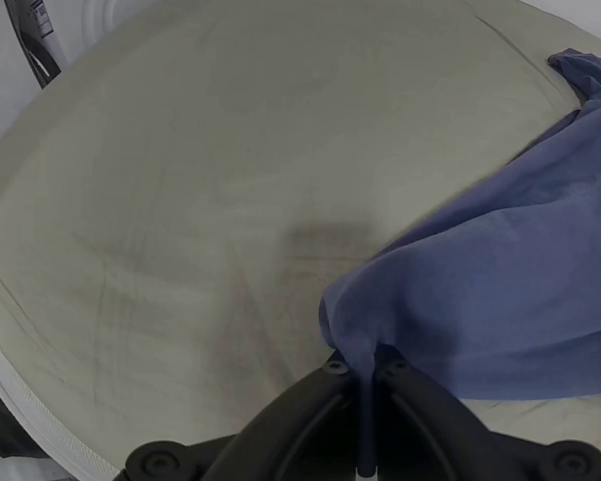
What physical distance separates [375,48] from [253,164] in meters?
0.201

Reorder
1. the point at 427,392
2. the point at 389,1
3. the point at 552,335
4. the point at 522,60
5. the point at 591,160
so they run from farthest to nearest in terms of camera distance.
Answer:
1. the point at 389,1
2. the point at 522,60
3. the point at 591,160
4. the point at 552,335
5. the point at 427,392

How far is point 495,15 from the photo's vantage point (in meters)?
0.345

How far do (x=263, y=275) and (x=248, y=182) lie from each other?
65 millimetres

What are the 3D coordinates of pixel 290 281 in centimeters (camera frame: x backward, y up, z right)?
(-14.4, -2.1, -0.5)

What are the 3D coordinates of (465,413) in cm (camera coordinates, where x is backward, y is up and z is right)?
(-5.9, -4.8, 4.1)

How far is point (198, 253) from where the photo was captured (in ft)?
0.524

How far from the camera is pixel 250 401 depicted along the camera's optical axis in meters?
0.118

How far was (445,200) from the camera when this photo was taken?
0.509 ft

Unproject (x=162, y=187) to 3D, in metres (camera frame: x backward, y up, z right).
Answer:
(-0.189, 0.035, -0.099)

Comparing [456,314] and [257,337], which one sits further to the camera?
[257,337]

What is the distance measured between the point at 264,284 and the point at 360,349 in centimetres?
6.3

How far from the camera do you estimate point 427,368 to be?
110 millimetres

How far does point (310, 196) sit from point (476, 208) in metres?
0.098

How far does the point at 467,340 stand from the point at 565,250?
84mm

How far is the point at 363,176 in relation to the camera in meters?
0.171

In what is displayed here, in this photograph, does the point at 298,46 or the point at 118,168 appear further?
the point at 298,46

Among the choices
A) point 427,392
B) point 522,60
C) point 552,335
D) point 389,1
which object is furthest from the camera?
point 389,1

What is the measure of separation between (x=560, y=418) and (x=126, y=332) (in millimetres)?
238

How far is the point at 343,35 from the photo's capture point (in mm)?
279

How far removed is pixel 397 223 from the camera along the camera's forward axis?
15.2 cm

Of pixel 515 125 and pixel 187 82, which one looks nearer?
pixel 515 125

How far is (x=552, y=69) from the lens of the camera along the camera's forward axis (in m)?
0.234
